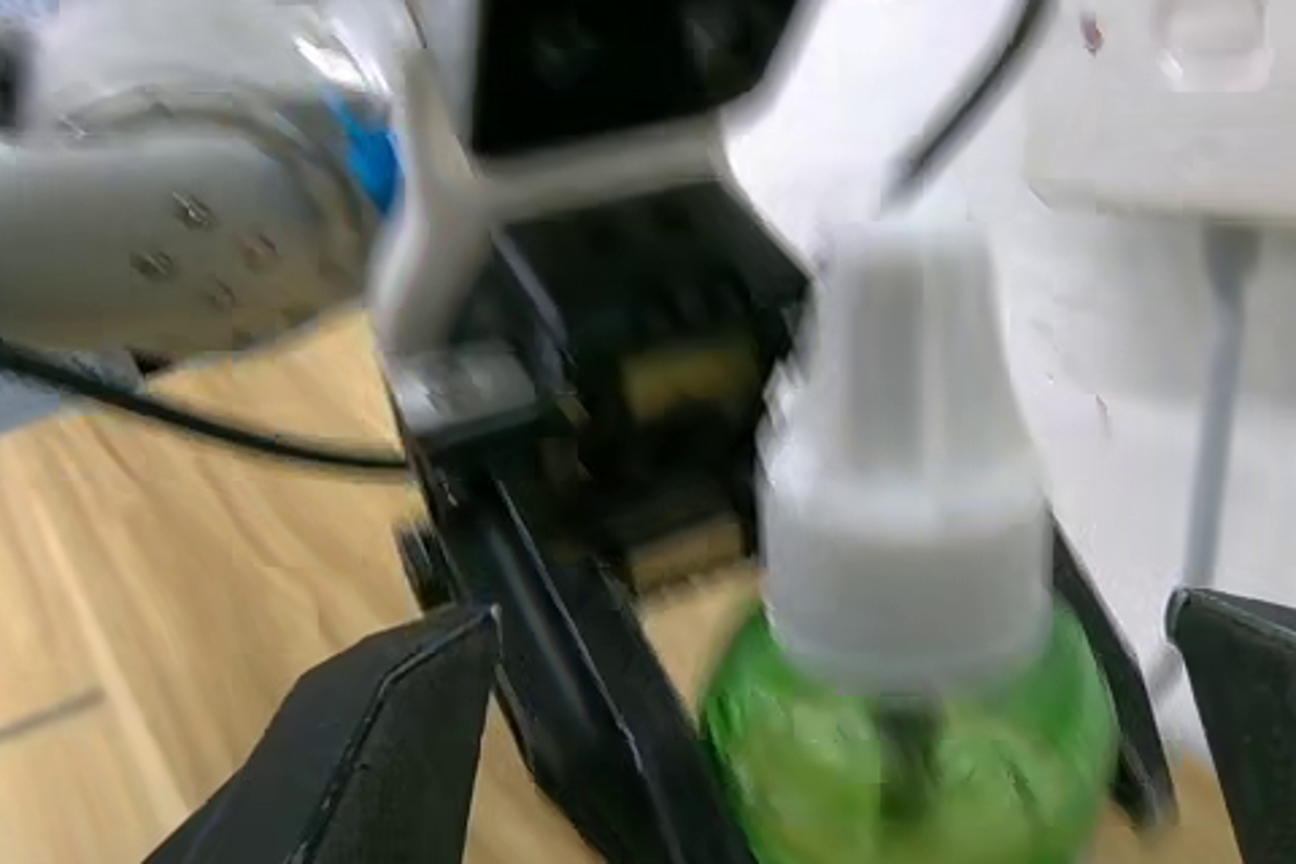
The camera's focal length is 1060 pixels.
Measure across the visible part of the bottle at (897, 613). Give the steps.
Actual span ≈ 3.7 cm
Edges: (719, 662), (1050, 571)
Span in the image = √((1050 - 719)² + (662 - 571)²) = 343 px
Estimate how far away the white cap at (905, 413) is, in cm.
9.7
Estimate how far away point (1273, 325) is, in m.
0.26
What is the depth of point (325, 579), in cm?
42.0
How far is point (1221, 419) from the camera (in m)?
0.28
